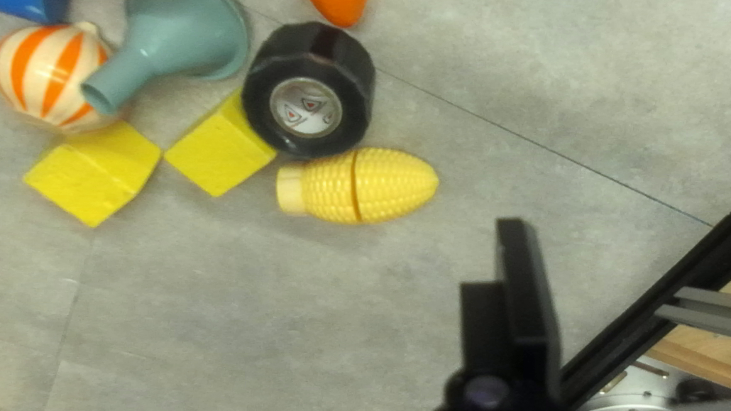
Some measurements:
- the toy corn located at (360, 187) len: 3in
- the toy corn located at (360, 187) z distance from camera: 14in
